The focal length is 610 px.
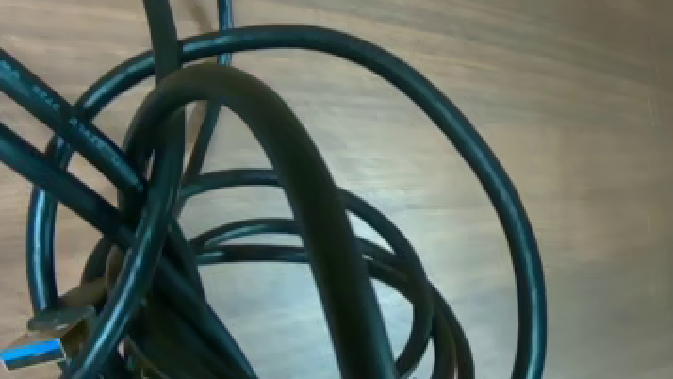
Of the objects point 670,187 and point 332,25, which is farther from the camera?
point 670,187

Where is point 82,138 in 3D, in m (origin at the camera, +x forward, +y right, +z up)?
(0.127, -0.049, 0.010)

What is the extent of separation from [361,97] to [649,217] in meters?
0.321

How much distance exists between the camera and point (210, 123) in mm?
261

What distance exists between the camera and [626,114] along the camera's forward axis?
48.8 centimetres

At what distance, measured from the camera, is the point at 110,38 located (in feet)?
0.799

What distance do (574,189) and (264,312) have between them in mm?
262

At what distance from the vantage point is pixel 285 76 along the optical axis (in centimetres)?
28.9

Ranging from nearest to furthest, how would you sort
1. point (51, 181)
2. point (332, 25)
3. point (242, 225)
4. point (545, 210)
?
point (51, 181) → point (242, 225) → point (332, 25) → point (545, 210)

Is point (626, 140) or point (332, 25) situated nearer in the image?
point (332, 25)

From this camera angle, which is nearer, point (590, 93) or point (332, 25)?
point (332, 25)

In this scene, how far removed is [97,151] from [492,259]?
0.281m

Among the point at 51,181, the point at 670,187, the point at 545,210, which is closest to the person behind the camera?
the point at 51,181

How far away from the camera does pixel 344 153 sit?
30.5cm

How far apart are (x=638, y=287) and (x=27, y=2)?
455 millimetres

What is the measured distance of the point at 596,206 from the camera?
0.446 meters

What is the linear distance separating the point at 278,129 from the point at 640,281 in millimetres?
483

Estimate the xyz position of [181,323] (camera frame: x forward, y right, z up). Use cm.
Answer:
(13.4, -3.3, -2.9)

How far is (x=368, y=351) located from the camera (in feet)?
0.214

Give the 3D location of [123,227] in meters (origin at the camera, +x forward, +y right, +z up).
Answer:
(0.131, -0.043, -0.008)

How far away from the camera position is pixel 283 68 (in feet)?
0.946

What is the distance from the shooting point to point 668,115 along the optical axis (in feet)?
1.759
